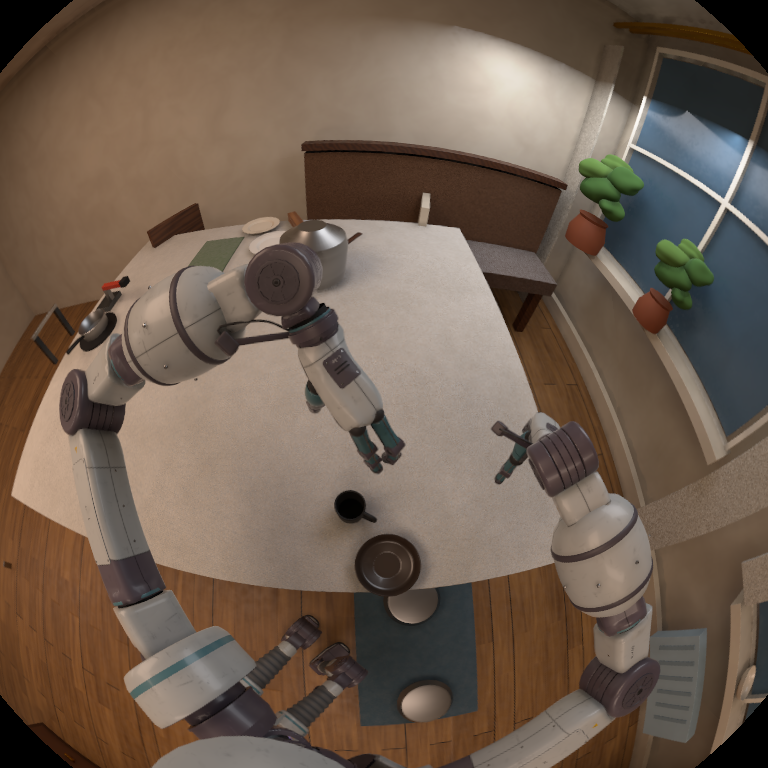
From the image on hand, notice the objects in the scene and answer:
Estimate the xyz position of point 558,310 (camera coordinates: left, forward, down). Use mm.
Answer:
(-1653, 2430, -696)

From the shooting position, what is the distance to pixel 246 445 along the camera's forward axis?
795 mm

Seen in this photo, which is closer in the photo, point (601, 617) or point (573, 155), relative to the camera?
point (601, 617)

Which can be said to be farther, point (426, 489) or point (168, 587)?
point (168, 587)

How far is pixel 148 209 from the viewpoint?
166.4 centimetres

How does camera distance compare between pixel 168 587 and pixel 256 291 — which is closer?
pixel 256 291

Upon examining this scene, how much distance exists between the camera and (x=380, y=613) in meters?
1.14

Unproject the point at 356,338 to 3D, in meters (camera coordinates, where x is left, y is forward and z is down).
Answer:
(0.099, 1.063, -0.164)

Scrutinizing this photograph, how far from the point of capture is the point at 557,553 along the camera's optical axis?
0.998ft

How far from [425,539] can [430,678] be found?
1077mm

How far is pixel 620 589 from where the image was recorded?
0.726ft

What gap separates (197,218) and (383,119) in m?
1.47

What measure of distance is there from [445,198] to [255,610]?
2.72 metres

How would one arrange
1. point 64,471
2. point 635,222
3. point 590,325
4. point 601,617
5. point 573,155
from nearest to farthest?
point 601,617 < point 64,471 < point 635,222 < point 573,155 < point 590,325

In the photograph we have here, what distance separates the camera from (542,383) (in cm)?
204.7

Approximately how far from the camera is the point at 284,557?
2.077 feet

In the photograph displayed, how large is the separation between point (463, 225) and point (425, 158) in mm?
596

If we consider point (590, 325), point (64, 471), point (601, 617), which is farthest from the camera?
point (590, 325)

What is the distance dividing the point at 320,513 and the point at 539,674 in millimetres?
1631

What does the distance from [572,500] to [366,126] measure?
2226 mm

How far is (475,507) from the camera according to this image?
749 mm

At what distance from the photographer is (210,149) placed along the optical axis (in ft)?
4.65

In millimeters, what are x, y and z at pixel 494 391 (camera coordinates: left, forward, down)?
(-381, 980, 26)
